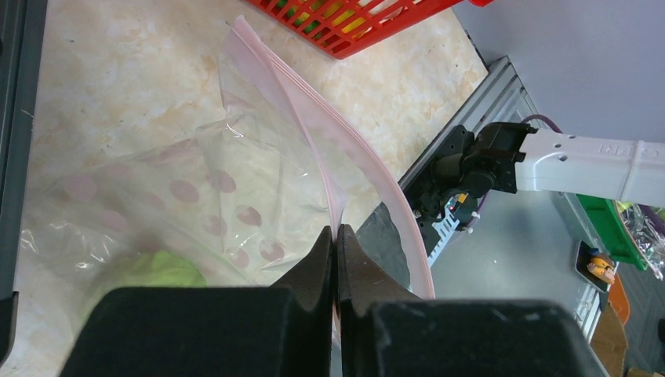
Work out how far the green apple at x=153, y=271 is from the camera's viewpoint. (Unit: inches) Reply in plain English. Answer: The camera depth at the green apple at x=153, y=271 is 13.1 in.
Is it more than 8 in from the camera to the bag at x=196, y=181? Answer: yes
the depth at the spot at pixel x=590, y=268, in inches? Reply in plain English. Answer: In this image, the depth of the spot at pixel x=590, y=268 is roughly 28.7 in.
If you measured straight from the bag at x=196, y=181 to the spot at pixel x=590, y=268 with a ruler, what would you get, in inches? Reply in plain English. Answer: The distance separating the bag at x=196, y=181 and the spot at pixel x=590, y=268 is roughly 32.0 in.
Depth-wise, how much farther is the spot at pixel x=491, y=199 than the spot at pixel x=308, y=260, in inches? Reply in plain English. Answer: The spot at pixel x=491, y=199 sits deeper in the scene than the spot at pixel x=308, y=260, by 20.1 in.
